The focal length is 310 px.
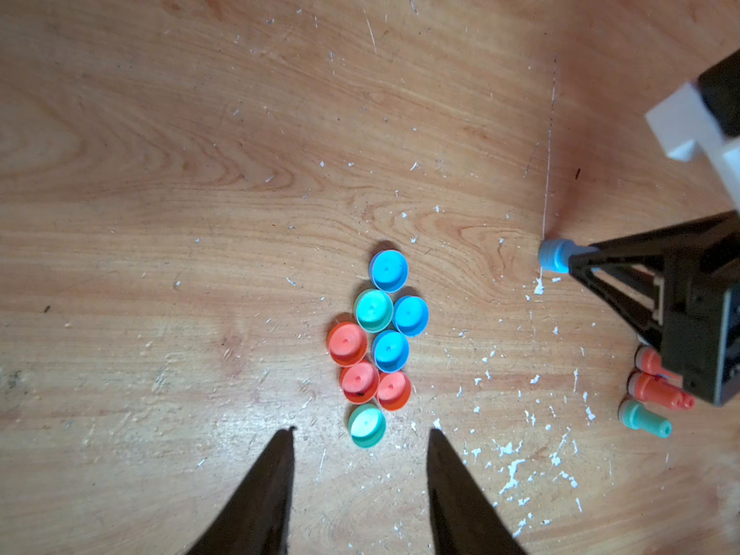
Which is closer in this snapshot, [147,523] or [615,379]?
[147,523]

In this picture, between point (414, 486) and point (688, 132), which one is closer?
point (688, 132)

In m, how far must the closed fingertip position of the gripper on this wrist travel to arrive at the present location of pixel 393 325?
0.127

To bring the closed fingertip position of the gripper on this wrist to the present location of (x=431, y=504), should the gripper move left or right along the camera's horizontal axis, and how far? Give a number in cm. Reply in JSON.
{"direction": "right", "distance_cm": 2.2}

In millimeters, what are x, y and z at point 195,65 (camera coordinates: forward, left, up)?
(157, 92, 105)

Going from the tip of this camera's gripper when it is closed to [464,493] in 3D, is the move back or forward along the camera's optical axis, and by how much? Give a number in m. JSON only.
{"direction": "back", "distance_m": 0.024}

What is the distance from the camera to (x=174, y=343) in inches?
6.62

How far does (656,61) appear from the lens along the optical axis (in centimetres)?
30.0

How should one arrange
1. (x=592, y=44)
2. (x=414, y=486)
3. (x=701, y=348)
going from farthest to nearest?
(x=592, y=44) > (x=414, y=486) > (x=701, y=348)

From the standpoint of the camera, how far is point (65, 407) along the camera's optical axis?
0.152 m

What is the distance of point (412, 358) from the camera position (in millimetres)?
231

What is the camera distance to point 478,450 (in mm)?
265

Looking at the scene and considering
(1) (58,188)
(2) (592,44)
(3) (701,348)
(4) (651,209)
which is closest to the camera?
(1) (58,188)

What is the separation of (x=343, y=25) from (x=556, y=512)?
1.395 ft

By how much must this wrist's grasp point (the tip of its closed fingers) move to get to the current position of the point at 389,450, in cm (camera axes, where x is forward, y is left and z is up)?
(13.5, -1.8, -7.0)

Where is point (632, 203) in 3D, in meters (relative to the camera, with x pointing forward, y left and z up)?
(0.309, -0.251, 0.067)

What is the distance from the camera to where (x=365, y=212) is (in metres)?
0.204

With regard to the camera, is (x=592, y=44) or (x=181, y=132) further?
(x=592, y=44)

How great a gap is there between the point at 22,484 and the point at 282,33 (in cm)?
25.9

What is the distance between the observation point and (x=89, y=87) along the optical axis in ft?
0.463

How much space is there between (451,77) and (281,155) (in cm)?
13.1

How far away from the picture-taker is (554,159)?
0.862ft

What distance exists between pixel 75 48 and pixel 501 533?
0.233 m

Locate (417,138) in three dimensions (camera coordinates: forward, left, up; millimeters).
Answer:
(212, -32, 89)

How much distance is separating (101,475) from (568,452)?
1.211 feet

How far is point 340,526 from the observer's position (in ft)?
0.729

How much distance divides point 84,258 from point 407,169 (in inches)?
7.46
